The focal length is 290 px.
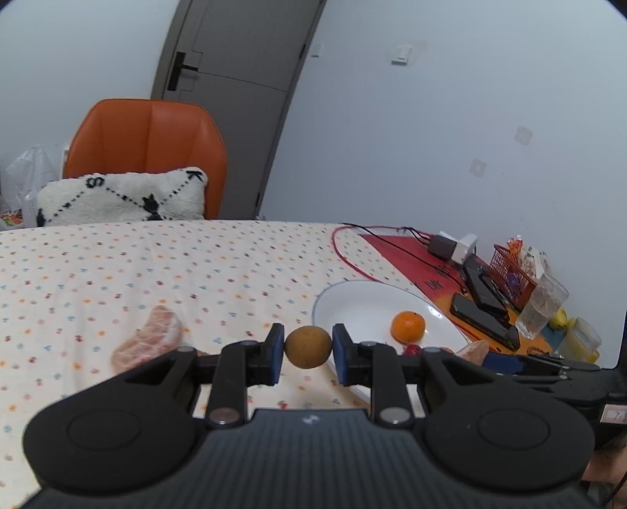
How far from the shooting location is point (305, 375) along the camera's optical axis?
10.29 inches

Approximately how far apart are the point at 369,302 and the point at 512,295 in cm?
49.1

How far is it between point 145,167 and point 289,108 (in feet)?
4.293

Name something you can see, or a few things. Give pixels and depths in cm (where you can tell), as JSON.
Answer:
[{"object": "white plate", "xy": [352, 305], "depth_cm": 35.0}, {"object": "mandarin", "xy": [407, 325], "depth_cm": 32.6}, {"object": "glass", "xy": [542, 309]}, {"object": "red basket", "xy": [509, 274], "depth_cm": 62.6}, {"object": "small round brown fruit", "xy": [308, 347], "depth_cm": 14.0}]

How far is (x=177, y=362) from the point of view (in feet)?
0.280

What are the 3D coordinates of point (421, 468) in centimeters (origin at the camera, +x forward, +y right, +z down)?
(4.2, 2.1, 3.9)

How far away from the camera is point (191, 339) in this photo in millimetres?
255

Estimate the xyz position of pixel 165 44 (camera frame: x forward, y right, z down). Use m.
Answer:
(1.114, -0.794, -1.189)

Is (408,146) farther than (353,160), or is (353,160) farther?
(353,160)

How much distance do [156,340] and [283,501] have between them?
22.2 cm

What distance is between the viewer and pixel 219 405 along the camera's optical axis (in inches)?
2.53

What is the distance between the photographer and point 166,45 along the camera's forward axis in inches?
44.09

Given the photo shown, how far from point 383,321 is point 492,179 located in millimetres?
731

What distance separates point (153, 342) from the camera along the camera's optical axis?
0.213 metres

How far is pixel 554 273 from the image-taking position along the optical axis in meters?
0.626

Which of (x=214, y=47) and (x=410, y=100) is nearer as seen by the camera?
(x=410, y=100)

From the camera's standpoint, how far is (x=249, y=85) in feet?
5.025
